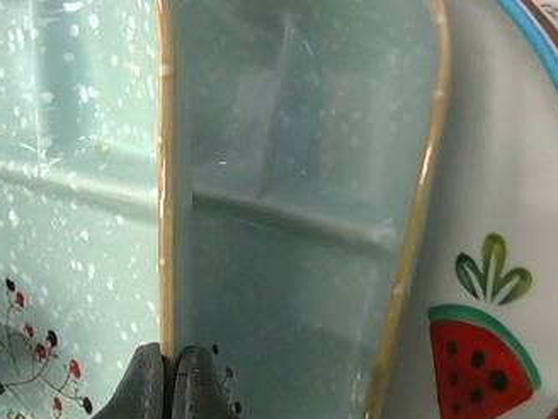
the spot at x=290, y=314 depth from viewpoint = 196 millimetres
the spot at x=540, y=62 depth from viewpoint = 160 millimetres
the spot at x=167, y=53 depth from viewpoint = 135 millimetres
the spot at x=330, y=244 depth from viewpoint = 188 millimetres
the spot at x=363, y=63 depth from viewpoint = 191 millimetres
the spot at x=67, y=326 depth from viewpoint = 204 millimetres
